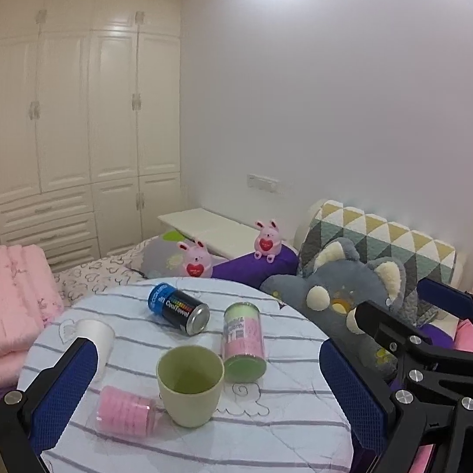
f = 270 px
> Along the camera's depth axis, is the blue can at pixel (179, 309) closer or farther than the pink cup at pixel (124, 413)?
farther
> From this view, does the blue can at pixel (179, 309) appear wider than 0.04 m? Write 1 for yes and 0 for no.
1
> To place the pink cup at pixel (124, 413) at the blue can at pixel (179, 309), would a person move it down or up in the picture?
up
> The pink can at pixel (242, 338) is the target. Which way does the pink cup at pixel (124, 413) have to move in the image to reach it, right or left?
right
> Is the pink can at pixel (242, 338) narrow enough to fit between gripper fingers opened all the way to 0.026 m? Write 1 for yes and 0 for no.
0
